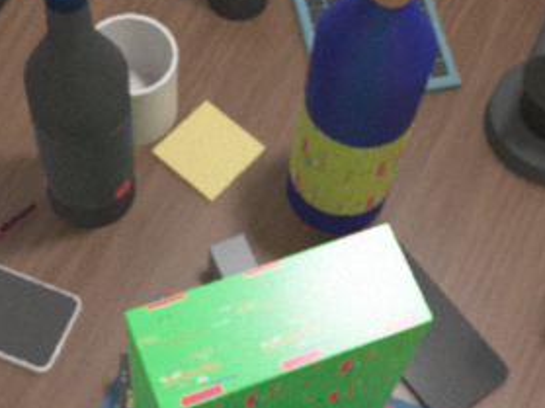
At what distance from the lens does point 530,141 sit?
3.450ft

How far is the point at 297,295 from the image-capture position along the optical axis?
0.696 meters

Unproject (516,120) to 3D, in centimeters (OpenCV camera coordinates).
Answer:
(21.5, -7.4, 106.0)

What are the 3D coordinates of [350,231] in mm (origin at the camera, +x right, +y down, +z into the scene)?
(67, 23, 1034)

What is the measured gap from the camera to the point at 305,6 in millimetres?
1122

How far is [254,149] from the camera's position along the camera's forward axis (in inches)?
41.75

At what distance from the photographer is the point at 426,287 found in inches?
39.87

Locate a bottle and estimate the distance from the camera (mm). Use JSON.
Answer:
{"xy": [360, 100], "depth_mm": 838}

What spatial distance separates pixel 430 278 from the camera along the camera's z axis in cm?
101.9

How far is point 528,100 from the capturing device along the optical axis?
1.039 metres

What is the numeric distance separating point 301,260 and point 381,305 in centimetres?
5.3

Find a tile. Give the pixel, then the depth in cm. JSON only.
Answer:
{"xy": [208, 151], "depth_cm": 105.6}

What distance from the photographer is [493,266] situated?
3.396ft
